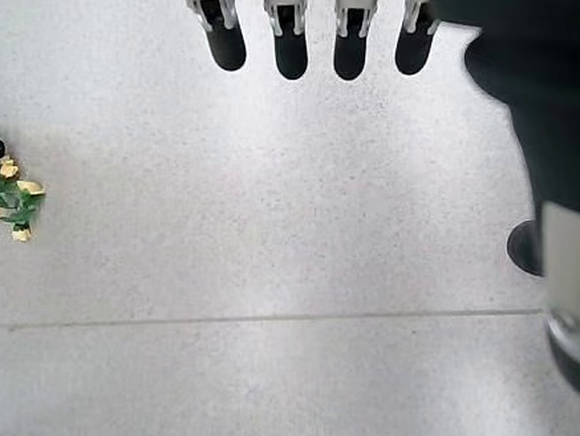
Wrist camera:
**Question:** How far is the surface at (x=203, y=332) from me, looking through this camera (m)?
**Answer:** 0.520 metres.

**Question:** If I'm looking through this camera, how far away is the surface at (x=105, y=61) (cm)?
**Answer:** 58.2 centimetres.

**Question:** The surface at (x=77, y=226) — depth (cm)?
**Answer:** 58.6 centimetres.

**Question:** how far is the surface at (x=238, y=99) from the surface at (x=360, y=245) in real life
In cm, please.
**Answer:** 23.5 centimetres.

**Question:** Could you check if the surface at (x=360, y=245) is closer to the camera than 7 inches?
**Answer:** No.

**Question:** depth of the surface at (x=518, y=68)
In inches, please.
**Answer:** 2.2 inches.

